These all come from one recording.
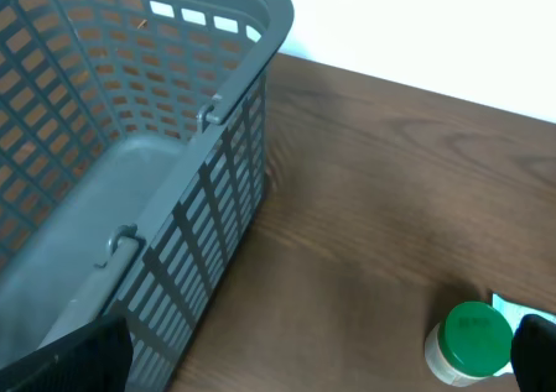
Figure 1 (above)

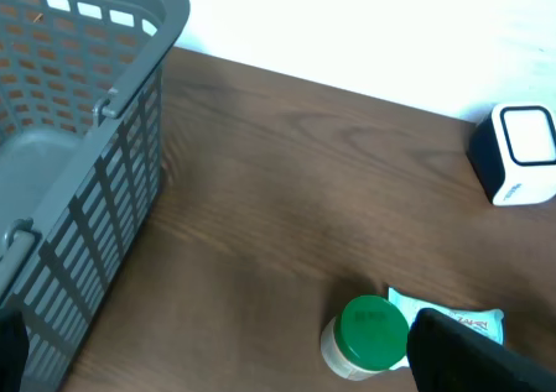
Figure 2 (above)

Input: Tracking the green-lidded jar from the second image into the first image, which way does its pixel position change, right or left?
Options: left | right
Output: right
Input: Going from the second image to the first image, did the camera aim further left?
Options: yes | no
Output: yes
